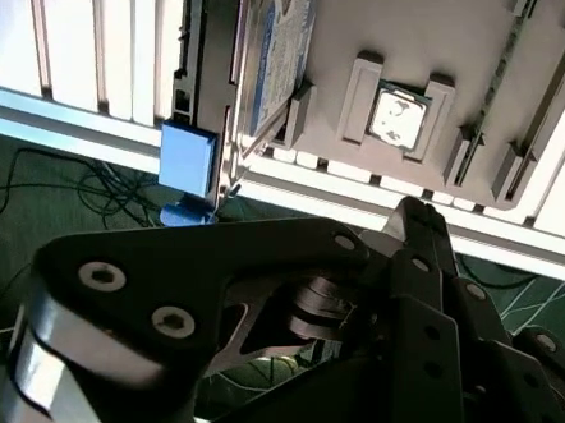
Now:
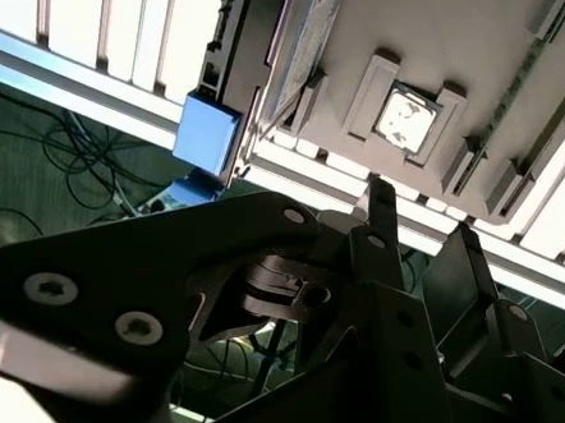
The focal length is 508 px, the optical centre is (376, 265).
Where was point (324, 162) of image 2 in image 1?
[325, 171]
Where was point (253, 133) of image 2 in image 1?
[234, 151]
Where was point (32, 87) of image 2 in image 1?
[47, 139]
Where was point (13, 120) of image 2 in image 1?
[49, 172]
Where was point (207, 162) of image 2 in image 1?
[192, 186]
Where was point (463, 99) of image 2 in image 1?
[451, 88]
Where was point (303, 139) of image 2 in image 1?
[301, 152]
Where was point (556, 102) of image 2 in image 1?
[547, 78]
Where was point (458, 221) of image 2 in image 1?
[468, 212]
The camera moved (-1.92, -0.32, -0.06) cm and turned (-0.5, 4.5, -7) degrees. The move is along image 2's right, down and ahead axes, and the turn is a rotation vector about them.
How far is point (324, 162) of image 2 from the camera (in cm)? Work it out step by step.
In image 1: (325, 171)
Lens distortion: small
Without the rotation = (325, 171) rotated by (0.5, -4.5, 7) degrees = (297, 157)
Shift in x = 297 - 324 = -27 px
Pixels from centre = 297 - 376 = -79 px
Depth = (focal length * move right - pixels from centre * move ahead) / shift = (508 * (-1.92) - (-79) * (-0.06)) / (-27) = (-975.36 - 4.74) / (-27) = -980.1 / (-27) = 36.3 cm
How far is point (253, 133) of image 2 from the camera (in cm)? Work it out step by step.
In image 1: (234, 151)
Lens distortion: small
Without the rotation = (234, 151) rotated by (0.5, -4.5, 7) degrees = (205, 124)
Shift in x = 205 - 253 = -48 px
Pixels from centre = 205 - 376 = -171 px
Depth = (focal length * move right - pixels from centre * move ahead) / shift = (508 * (-1.92) - (-171) * (-0.06)) / (-48) = (-975.36 - 10.26) / (-48) = -985.62 / (-48) = 20.5 cm
